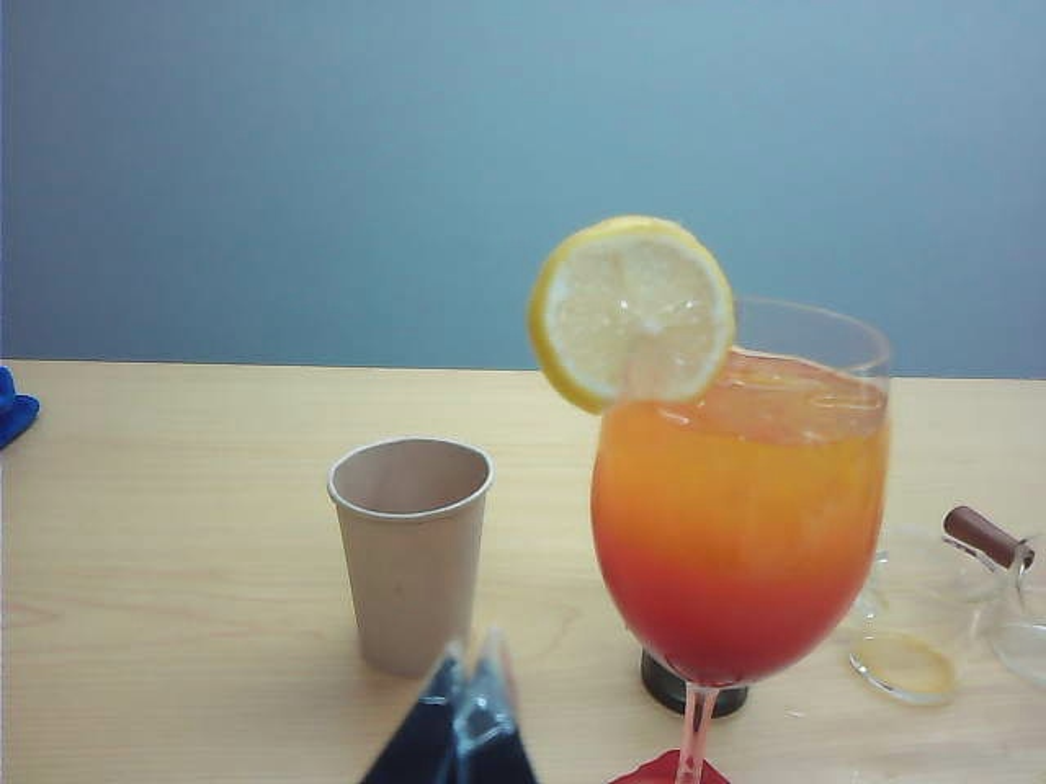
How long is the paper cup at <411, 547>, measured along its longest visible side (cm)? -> around 11.1 cm
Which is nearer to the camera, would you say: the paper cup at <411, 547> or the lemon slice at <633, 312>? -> the lemon slice
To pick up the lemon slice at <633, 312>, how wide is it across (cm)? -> around 5.3 cm
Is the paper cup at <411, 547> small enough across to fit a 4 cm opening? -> no
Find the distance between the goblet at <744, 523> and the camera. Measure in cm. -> around 17.2 cm
